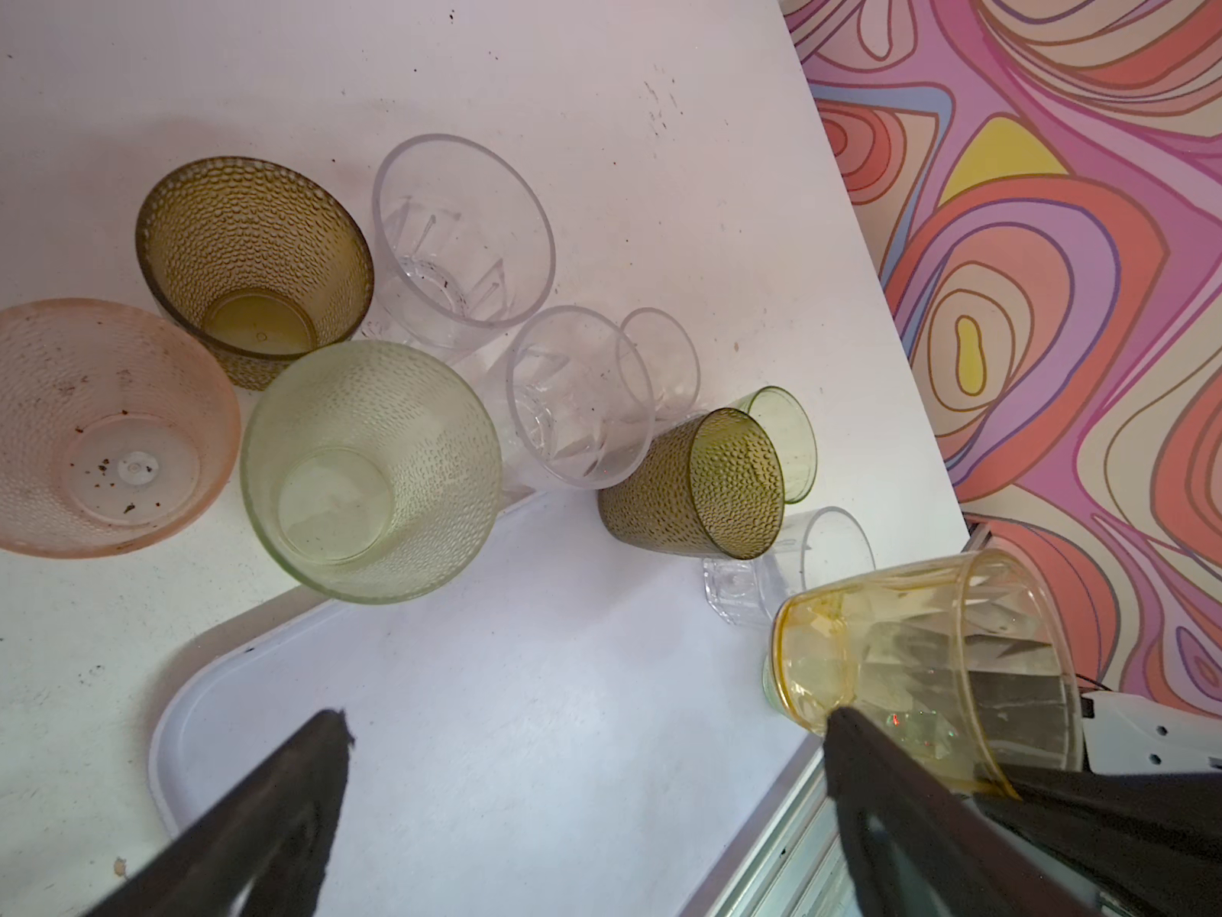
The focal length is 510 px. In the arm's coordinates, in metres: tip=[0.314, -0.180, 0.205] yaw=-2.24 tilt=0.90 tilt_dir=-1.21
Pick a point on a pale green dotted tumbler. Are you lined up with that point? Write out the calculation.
Pale green dotted tumbler: at (369, 468)
Going straight down, the gripper lands at: (364, 656)
Error right in the image ≈ -0.007 m
Error up in the image ≈ 0.086 m
Image right, in the arm's axes = (cos(yaw), sin(yaw)) = (cos(-2.24), sin(-2.24)) = (-0.620, -0.784)
Image up, in the arm's axes = (-sin(yaw), cos(yaw)) = (0.784, -0.620)
Move = error right × image right + error up × image up = -0.007 × (-0.620, -0.784) + 0.086 × (0.784, -0.620) = (0.072, -0.048) m
Goal = tip + move = (0.314, -0.180) + (0.072, -0.048) = (0.386, -0.228) m
Length of the move = √(0.072² + (-0.048)²) = 0.087 m
Lined up (within 0.02 m)? 0.087 ≥ 0.02, so no
